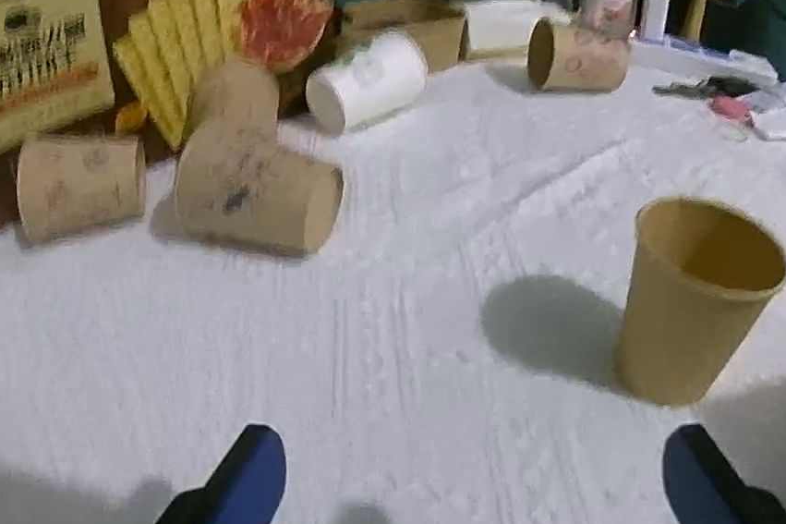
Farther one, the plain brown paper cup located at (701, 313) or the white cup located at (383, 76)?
The white cup.
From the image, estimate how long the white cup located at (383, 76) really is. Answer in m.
0.105 meters.
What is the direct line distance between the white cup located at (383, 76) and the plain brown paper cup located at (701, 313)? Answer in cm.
33.0 centimeters.
